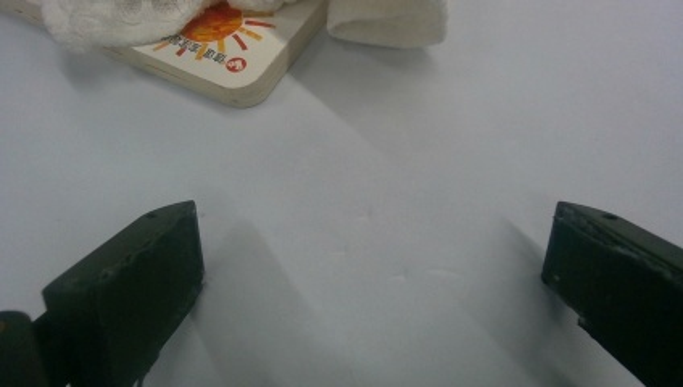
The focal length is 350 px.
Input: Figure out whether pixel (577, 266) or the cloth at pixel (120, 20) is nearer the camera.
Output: Pixel (577, 266) sits closer.
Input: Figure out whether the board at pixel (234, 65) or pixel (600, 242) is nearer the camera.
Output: Pixel (600, 242) sits closer.
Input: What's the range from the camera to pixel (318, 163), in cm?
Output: It's 11.2 centimeters away.
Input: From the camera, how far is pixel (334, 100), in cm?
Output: It's 12.4 centimeters away.
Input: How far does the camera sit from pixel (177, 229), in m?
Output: 0.072 meters or so.
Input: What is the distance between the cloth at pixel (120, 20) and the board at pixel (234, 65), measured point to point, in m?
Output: Somewhere around 0.046 meters.
